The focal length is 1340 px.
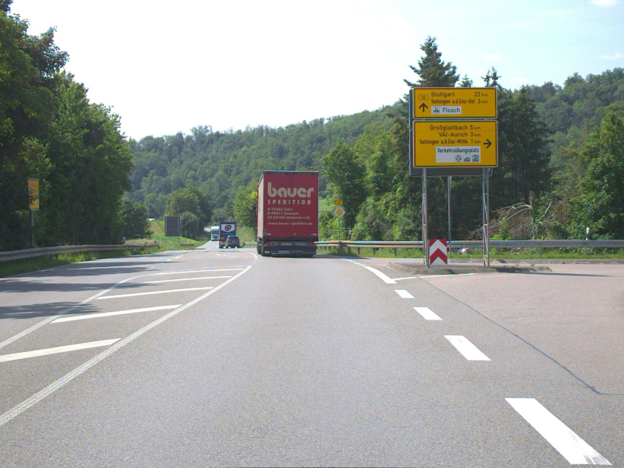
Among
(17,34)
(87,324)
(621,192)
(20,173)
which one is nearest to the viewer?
(87,324)

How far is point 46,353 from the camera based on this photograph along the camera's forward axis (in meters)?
14.7

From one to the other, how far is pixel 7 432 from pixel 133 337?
704cm

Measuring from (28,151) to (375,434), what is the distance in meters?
47.0

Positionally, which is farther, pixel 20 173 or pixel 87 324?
pixel 20 173

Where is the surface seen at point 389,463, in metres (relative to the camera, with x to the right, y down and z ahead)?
(0.47, 1.38, 8.13)

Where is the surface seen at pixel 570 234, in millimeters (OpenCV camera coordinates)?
(12544, 29, 64898)

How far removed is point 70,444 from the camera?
8.72 m

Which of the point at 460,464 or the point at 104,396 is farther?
the point at 104,396

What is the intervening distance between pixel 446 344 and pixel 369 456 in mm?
7548

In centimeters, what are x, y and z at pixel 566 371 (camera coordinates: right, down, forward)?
(254, 136, 1332)

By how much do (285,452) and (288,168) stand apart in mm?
51923

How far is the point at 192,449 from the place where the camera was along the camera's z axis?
866 centimetres

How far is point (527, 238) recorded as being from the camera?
60273 mm

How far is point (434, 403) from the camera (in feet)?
35.7

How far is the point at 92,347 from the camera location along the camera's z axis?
15.3m

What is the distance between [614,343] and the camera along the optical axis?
16.6m

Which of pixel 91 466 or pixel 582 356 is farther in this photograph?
pixel 582 356

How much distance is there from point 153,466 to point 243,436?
1.19m

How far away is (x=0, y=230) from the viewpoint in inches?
1807

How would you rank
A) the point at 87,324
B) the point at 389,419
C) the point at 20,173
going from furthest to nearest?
the point at 20,173 → the point at 87,324 → the point at 389,419

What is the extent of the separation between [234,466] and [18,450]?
1.54 metres

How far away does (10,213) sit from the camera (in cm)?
5320
